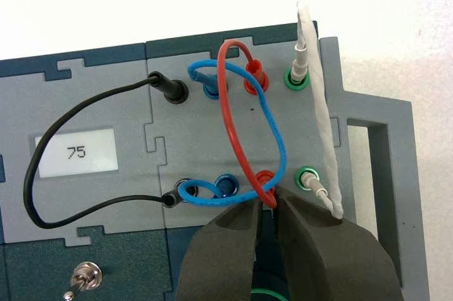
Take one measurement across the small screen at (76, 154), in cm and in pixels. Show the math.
Real size ≈ 2.5 cm
Opposite edges: (74, 132), (79, 173)
Size in pixels = √((79 - 74)² + (173 - 132)²) = 41 px
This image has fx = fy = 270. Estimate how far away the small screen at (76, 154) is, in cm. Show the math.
Distance from the camera = focal length · real size / size in pixels = 270 · 2.5 / 41 = 16.5 cm
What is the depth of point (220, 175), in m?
0.16
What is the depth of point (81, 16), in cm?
22.0
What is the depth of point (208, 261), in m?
0.07
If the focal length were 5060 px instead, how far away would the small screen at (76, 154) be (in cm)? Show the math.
Distance from the camera = focal length · real size / size in pixels = 5060 · 2.5 / 41 = 308.5 cm
